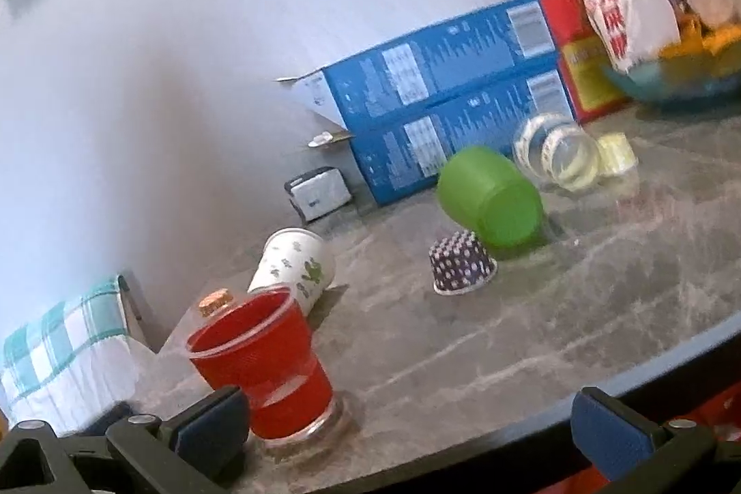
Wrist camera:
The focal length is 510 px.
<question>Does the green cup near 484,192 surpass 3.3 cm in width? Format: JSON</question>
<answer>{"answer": true}</answer>
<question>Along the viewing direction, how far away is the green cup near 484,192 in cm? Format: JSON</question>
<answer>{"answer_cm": 37.3}</answer>
